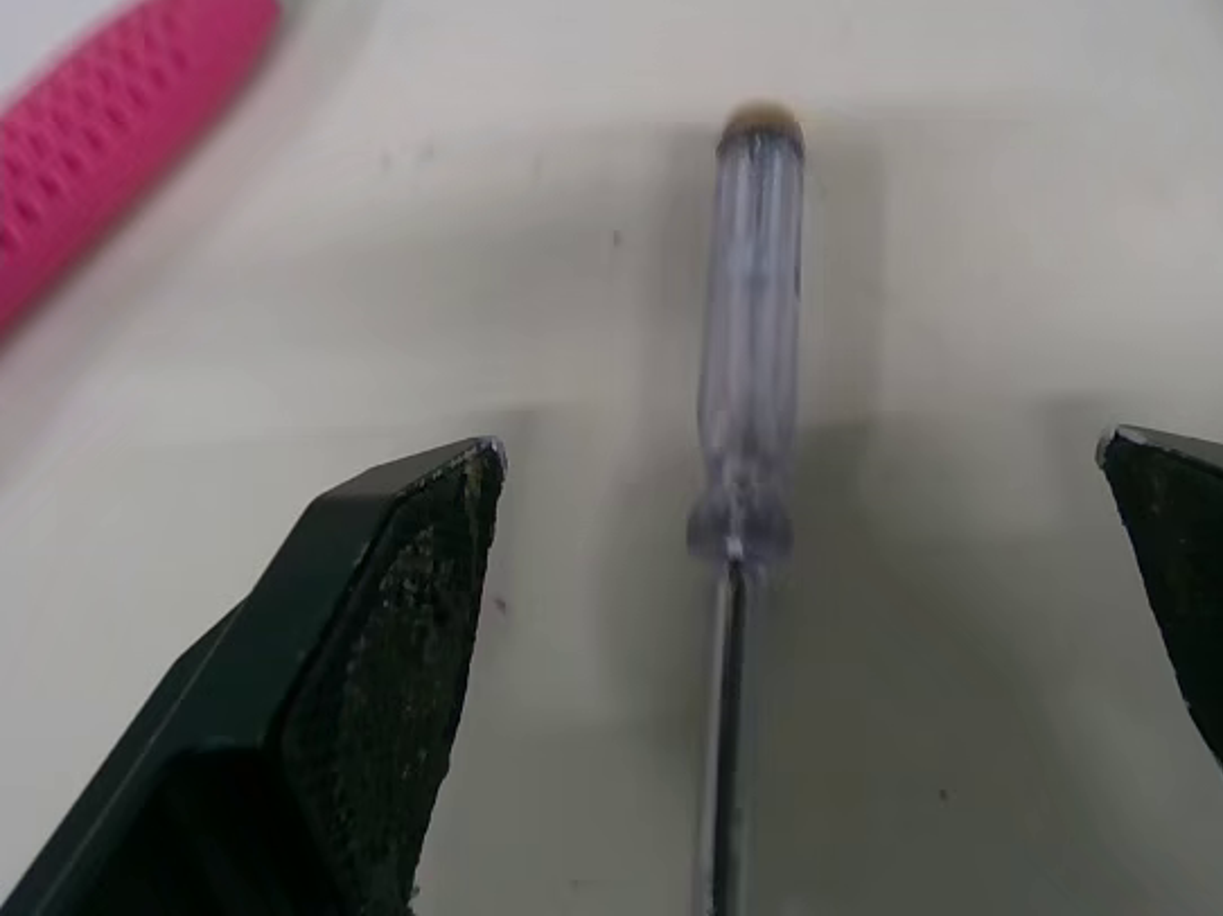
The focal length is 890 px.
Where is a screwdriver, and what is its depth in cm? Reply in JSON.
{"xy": [738, 526], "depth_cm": 10.0}
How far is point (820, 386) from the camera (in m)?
0.12
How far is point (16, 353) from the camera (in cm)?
11.9
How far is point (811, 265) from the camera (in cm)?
12.4
